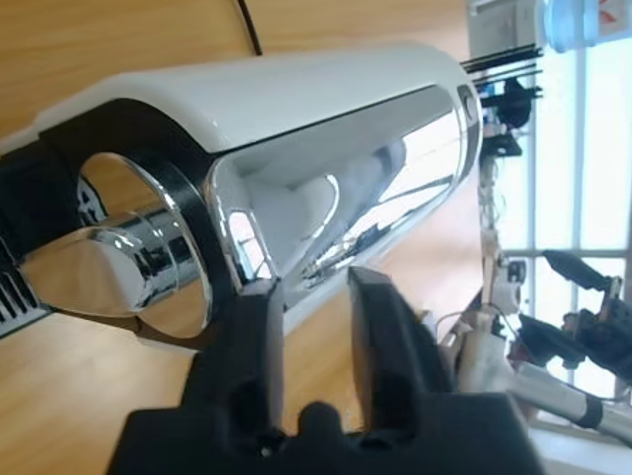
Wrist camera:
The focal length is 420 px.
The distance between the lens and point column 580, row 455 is 2.057 m.
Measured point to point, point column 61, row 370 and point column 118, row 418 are 0.059 m apart.
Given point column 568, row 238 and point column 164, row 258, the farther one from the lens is point column 568, row 238.
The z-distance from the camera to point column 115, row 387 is 0.296 m.
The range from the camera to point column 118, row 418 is 0.297 m.
